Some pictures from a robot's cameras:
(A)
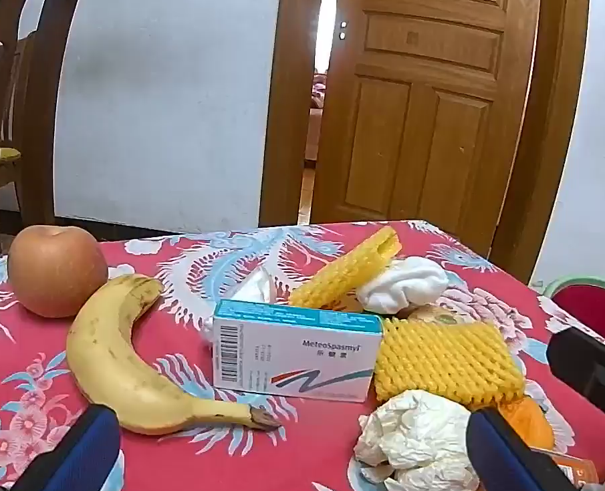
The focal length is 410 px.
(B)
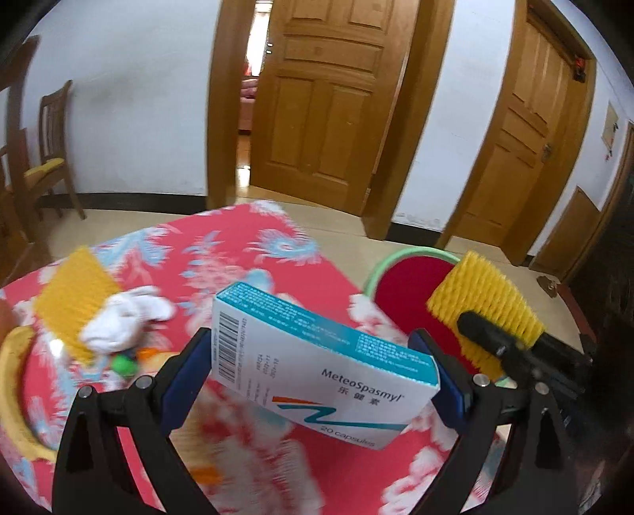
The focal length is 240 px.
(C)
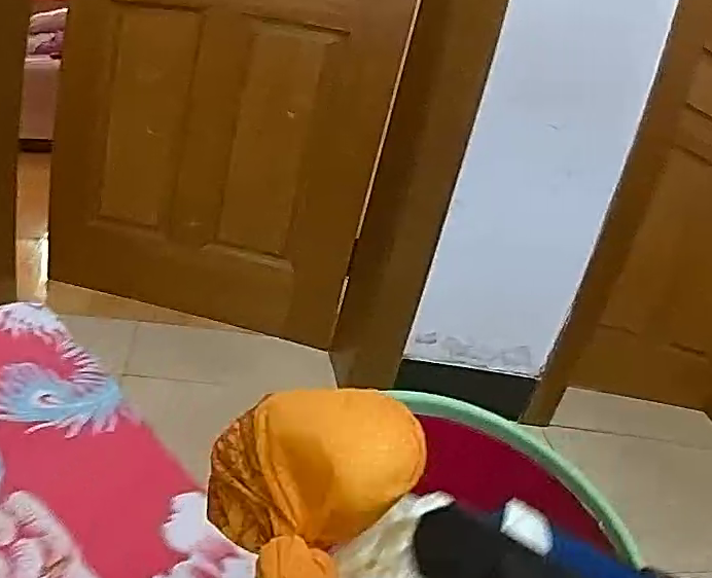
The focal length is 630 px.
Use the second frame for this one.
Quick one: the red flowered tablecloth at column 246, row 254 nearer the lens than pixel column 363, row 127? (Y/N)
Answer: Y
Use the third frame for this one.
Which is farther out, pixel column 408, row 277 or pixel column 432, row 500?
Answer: pixel column 408, row 277
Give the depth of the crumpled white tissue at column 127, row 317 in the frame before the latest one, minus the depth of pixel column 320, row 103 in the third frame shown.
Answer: -121.2 cm
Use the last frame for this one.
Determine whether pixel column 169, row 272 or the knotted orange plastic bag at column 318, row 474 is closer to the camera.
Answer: the knotted orange plastic bag at column 318, row 474
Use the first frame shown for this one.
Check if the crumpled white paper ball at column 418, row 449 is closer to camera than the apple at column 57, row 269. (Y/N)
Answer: Y
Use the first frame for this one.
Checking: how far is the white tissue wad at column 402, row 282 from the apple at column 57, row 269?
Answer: roughly 22.6 cm
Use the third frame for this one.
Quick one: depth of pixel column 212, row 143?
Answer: roughly 141.5 cm
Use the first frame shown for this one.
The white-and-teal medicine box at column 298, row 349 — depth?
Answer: roughly 20.8 cm
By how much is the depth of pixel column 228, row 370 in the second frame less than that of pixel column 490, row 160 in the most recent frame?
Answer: 111.5 cm
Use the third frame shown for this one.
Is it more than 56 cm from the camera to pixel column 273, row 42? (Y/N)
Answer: Y
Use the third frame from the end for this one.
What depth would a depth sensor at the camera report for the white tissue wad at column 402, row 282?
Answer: roughly 26.4 cm
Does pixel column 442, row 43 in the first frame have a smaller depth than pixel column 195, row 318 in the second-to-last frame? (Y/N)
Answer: N
